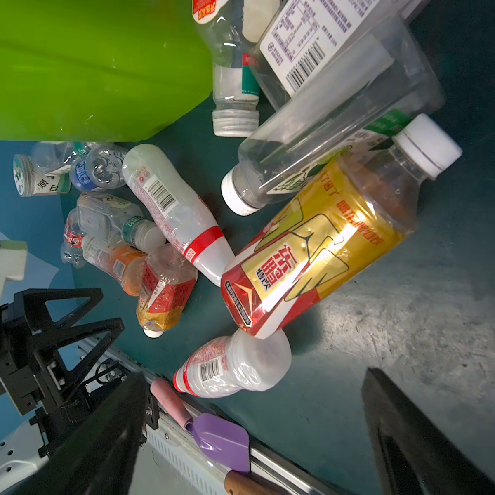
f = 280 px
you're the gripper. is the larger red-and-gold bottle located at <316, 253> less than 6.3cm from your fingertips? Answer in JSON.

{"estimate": false}

